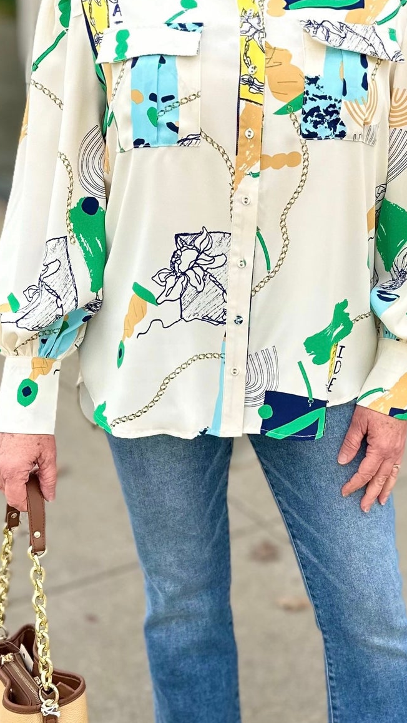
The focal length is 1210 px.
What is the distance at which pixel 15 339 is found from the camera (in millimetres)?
1755

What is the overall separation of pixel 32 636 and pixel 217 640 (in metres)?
0.31

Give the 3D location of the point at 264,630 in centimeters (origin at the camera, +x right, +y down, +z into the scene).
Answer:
(15, 63, 290)

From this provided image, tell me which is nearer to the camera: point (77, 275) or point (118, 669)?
point (77, 275)

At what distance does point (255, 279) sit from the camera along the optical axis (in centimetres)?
173

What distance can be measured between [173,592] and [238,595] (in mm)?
1147

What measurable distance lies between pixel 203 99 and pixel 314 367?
1.37 ft

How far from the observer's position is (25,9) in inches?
240

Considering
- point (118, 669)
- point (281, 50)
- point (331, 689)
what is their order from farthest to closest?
point (118, 669), point (331, 689), point (281, 50)

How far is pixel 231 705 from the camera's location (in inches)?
81.1

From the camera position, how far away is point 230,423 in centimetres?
176

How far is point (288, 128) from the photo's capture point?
5.41ft

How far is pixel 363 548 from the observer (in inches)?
71.6

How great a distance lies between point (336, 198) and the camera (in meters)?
1.69

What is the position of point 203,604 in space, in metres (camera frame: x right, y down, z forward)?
(0.00, 0.38, 1.94)

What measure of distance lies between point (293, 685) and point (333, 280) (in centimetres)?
127

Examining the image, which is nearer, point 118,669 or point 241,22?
point 241,22

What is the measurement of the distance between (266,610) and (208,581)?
3.56 ft

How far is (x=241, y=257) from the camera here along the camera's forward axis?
5.59 feet

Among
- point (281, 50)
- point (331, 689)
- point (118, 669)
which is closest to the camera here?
point (281, 50)

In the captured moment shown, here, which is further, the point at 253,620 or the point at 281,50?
the point at 253,620

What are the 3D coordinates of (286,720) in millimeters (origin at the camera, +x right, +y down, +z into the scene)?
(176, 757, 2601)

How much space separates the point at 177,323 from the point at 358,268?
28 cm
